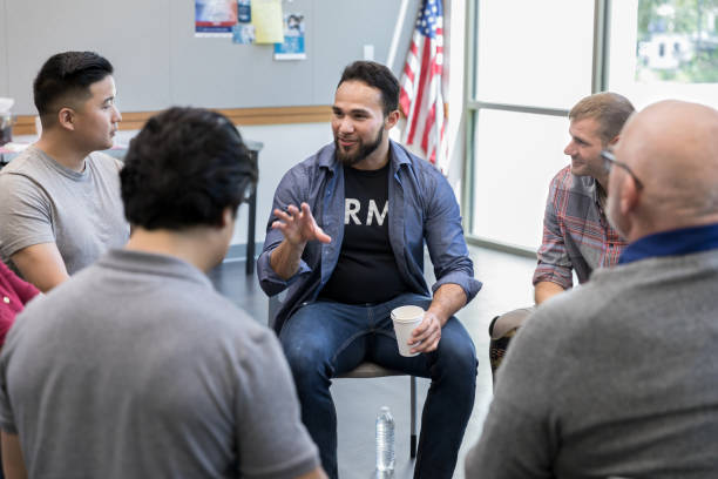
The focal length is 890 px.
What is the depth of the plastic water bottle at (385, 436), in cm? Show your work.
Endpoints: (385, 406), (385, 473)
Actual size ≈ 23.0 cm
Size in pixels = 473 - 406 = 67 px
Distance = focal length × actual size / size in pixels = 890 × 23.0 / 67 = 305.5 cm
